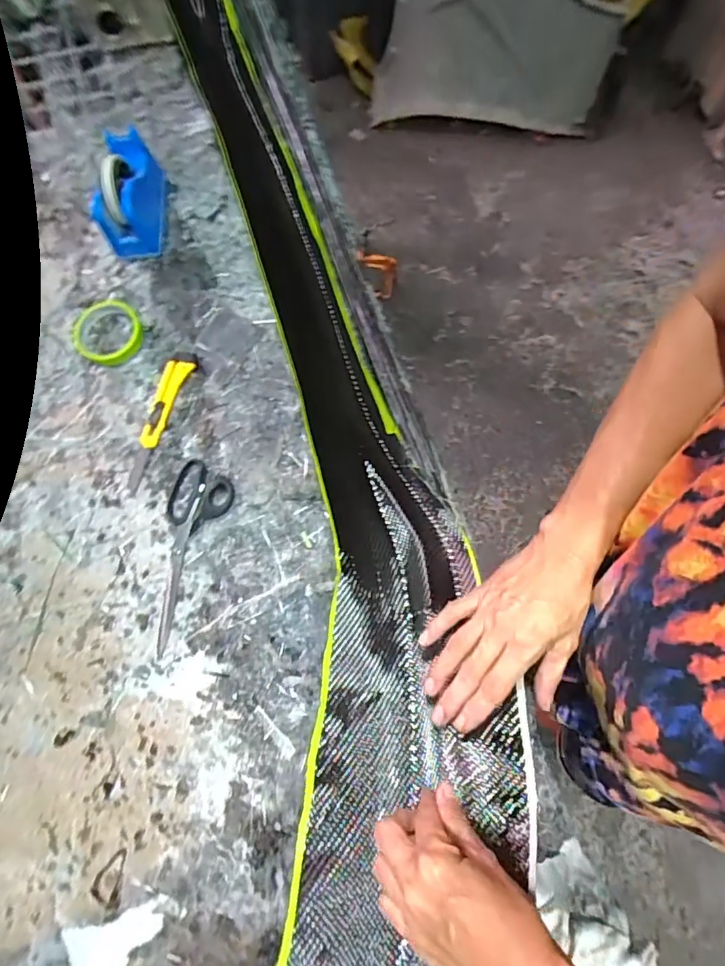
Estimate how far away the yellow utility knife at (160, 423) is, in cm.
69.9
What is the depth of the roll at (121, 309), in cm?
73.0
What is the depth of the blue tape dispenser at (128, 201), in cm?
75.5
